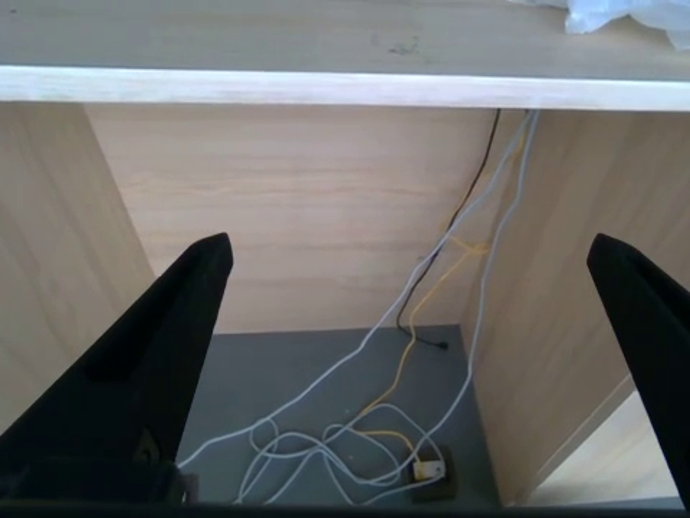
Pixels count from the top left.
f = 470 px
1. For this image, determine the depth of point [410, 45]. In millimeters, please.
About 283 mm from the camera.
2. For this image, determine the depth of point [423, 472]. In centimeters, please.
Approximately 103.6 cm.
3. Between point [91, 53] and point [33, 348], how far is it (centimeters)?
Around 54.1 cm, point to point.
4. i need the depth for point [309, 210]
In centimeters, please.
97.4 cm, roughly.
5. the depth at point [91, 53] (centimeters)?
That's 25.9 cm.
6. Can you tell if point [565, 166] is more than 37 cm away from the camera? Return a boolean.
true
